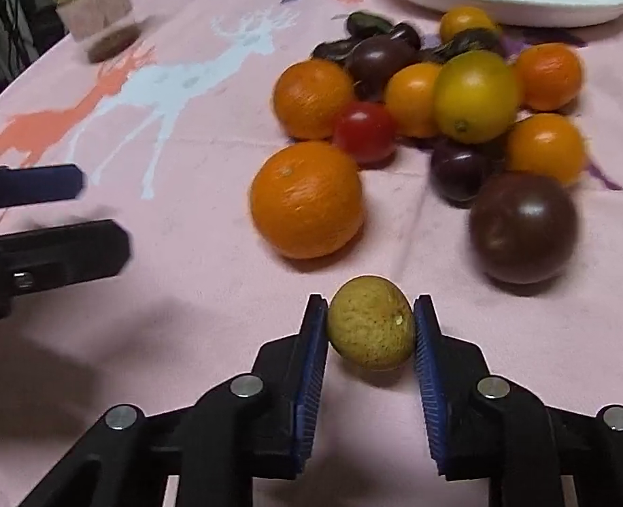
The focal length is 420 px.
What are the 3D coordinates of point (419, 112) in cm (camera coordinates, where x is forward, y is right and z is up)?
(17.6, 4.8, 6.3)

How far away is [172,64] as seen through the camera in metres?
0.31

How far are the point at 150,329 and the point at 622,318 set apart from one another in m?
0.18

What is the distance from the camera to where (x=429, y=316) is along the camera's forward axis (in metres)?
0.10

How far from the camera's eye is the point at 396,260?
0.16 m

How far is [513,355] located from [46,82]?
1.598 feet

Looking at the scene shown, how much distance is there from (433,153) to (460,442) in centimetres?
12.6

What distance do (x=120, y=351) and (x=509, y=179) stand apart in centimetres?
16.1

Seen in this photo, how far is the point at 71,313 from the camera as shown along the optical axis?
6.83 inches

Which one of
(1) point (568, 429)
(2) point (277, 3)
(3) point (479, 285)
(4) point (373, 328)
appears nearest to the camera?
(1) point (568, 429)

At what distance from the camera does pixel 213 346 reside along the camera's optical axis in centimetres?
15.1

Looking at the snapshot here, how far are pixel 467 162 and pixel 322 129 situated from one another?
0.249ft

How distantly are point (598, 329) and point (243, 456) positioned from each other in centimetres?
12.1

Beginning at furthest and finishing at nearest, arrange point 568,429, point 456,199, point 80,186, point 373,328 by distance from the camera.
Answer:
1. point 80,186
2. point 456,199
3. point 373,328
4. point 568,429

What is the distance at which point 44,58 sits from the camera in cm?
41.8

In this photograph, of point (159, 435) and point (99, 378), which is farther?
point (99, 378)

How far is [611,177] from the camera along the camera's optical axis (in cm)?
15.5

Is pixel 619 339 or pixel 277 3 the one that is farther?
pixel 277 3

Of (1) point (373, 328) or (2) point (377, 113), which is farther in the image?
(2) point (377, 113)

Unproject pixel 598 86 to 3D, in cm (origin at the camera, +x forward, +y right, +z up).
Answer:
(19.3, 17.1, 9.7)

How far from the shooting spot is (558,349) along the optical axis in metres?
0.12

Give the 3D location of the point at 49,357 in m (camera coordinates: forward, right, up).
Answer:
(0.160, -0.120, -0.050)

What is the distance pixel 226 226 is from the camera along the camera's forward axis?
7.37 inches
